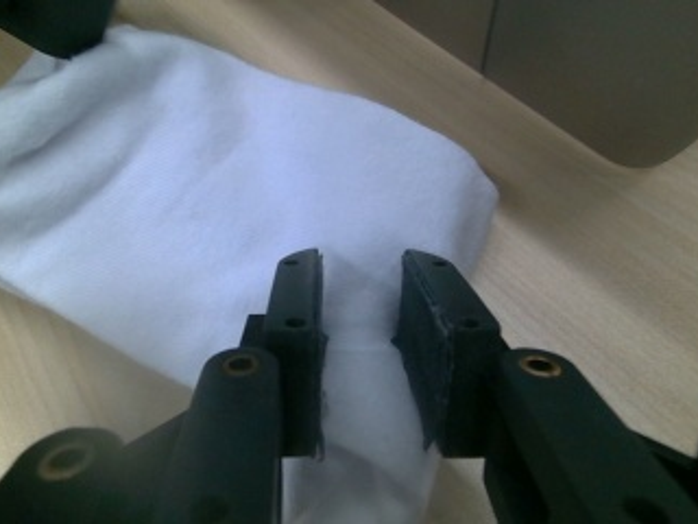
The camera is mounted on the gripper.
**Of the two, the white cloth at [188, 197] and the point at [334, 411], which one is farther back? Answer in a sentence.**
The white cloth at [188, 197] is the more distant one.

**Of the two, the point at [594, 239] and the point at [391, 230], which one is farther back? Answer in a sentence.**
The point at [594, 239] is the more distant one.

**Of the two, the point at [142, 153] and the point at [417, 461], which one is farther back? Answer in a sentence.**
The point at [142, 153] is the more distant one.

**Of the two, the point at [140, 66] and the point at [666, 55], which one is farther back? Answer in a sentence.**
The point at [140, 66] is the more distant one.

